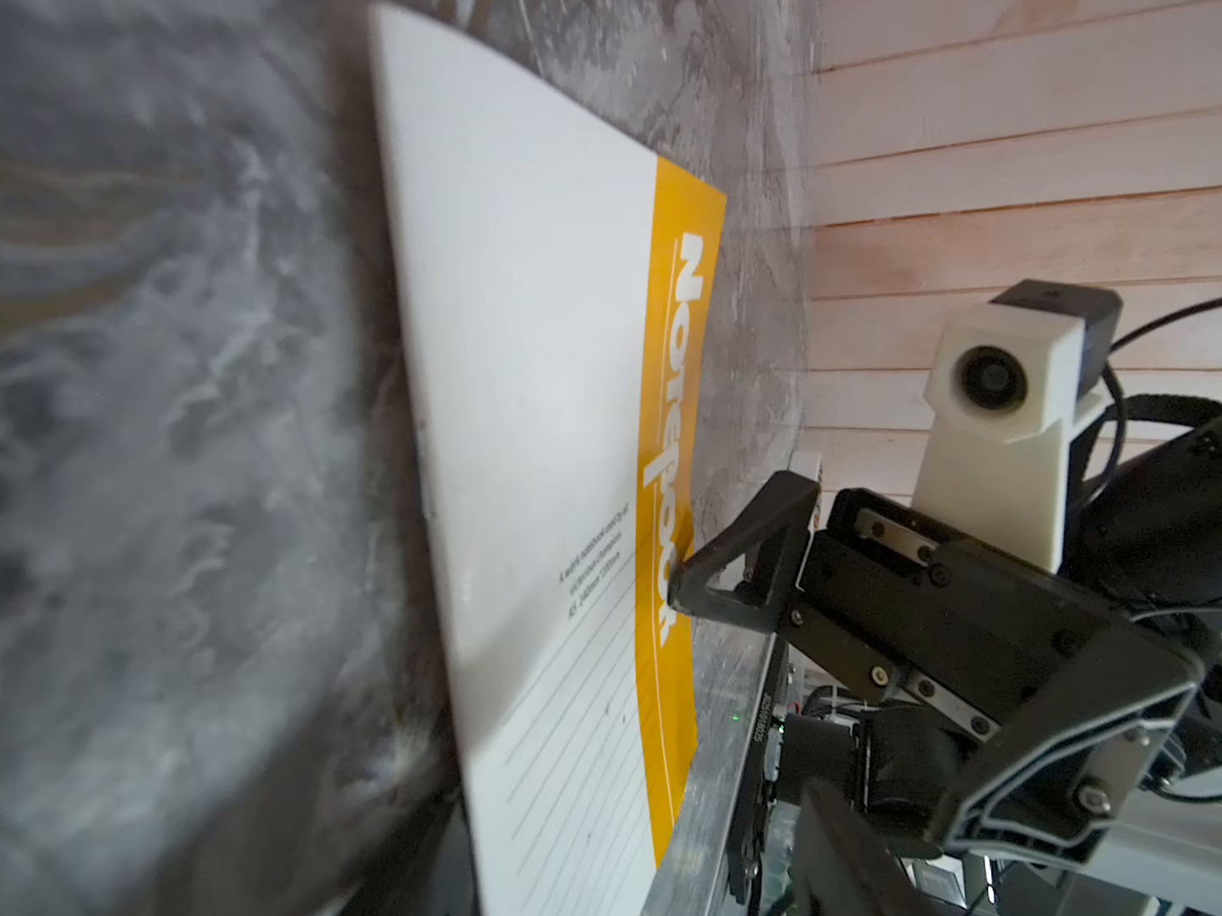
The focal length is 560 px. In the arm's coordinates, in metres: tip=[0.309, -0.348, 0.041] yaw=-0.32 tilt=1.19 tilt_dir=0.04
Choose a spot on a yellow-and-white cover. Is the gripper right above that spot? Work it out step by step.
Yellow-and-white cover: at (554, 236)
Where the gripper would land: (501, 768)
Gap right in the image ≈ 0.014 m
Gap up in the image ≈ 0.092 m
Image right, in the arm's axes = (cos(yaw), sin(yaw)) = (cos(-0.32), sin(-0.32)) = (0.949, -0.315)
Image up, in the arm's axes = (-sin(yaw), cos(yaw)) = (0.315, 0.949)
Move = gap right × image right + gap up × image up = 0.014 × (0.949, -0.315) + 0.092 × (0.315, 0.949) = (0.042, 0.083) m
New position = tip + move = (0.309, -0.348) + (0.042, 0.083) = (0.351, -0.265) m
Distance to move = √(0.042² + 0.083²) = 0.093 m
Lined up (within 0.02 m)? 0.093 ≥ 0.02, so no
